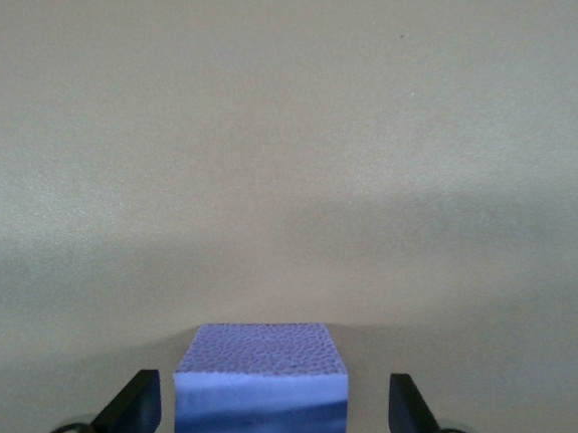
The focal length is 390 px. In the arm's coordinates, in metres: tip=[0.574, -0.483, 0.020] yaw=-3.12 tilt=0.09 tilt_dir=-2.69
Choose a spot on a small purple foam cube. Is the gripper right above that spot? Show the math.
Small purple foam cube: pixel (261, 397)
Where the gripper would land: (275, 392)
Gap right in the picture ≈ -0.005 m
Gap up in the picture ≈ 0.015 m
Picture right, in the arm's axes = (cos(yaw), sin(yaw)) = (cos(-3.12), sin(-3.12)) = (-1.000, -0.022)
Picture up, in the arm's axes = (-sin(yaw), cos(yaw)) = (0.022, -1.000)
Move = gap right × picture right + gap up × picture up = -0.005 × (-1.000, -0.022) + 0.015 × (0.022, -1.000) = (0.005, -0.015) m
Target = tip + move = (0.574, -0.483) + (0.005, -0.015) = (0.579, -0.498) m
Distance to move = √(0.005² + (-0.015)²) = 0.016 m
Lined up (within 0.02 m)? 0.016 < 0.02, so yes
